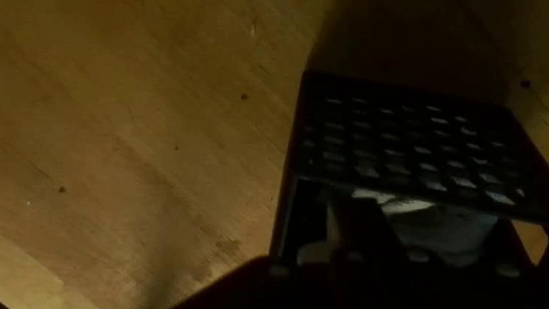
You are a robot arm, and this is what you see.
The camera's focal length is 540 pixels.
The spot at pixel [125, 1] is 0.000 m above the table.
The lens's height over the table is 0.339 m.
